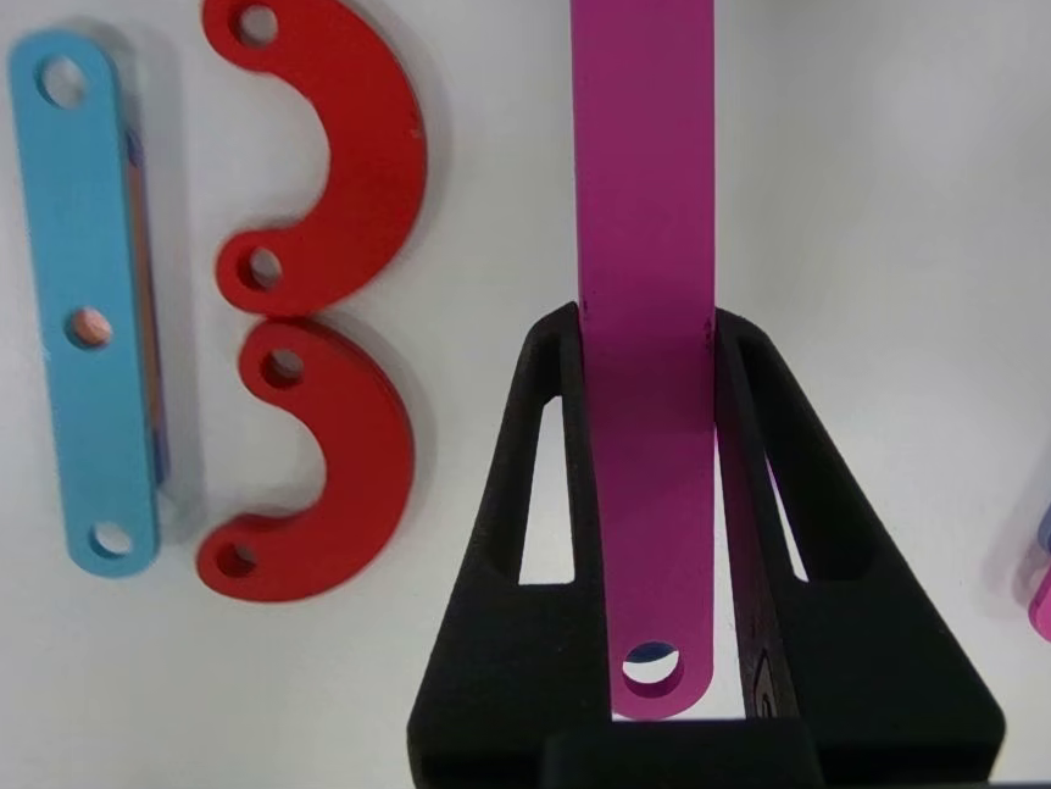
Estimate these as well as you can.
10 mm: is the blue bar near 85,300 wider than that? yes
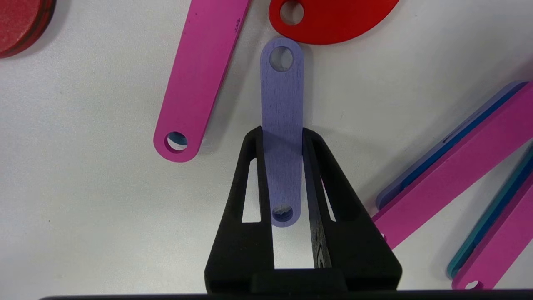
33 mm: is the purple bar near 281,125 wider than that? no
